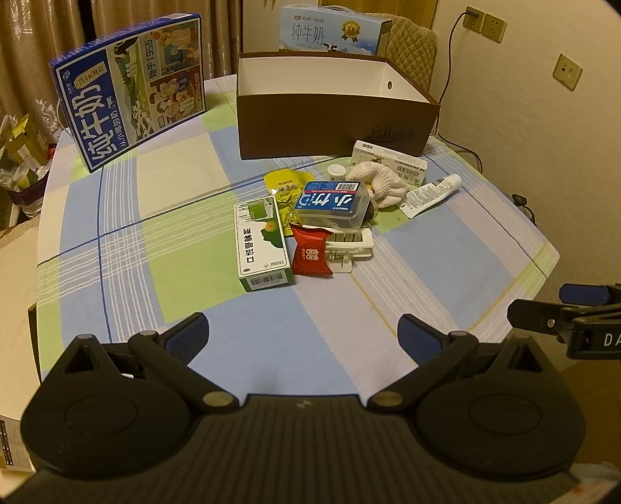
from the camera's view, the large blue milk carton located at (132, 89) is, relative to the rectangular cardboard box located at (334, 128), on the left.
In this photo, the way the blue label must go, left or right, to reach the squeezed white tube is right.
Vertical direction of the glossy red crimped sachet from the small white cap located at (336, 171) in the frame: down
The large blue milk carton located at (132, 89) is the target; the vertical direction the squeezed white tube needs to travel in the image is up.
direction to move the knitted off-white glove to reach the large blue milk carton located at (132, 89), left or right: left
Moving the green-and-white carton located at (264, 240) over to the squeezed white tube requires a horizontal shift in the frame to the right.
